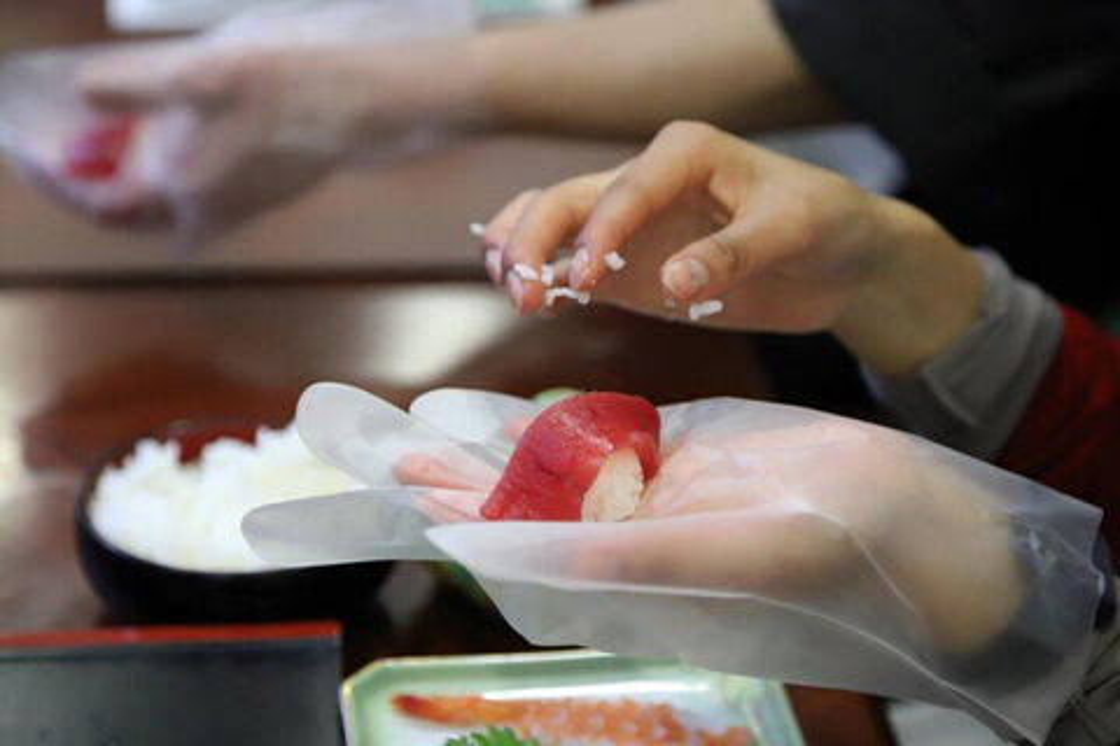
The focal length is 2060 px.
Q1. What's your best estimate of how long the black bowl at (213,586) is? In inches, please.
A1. 4.1

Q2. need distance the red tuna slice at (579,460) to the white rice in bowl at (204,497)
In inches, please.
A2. 7.6

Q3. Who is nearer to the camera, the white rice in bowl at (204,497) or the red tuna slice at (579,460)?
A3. red tuna slice

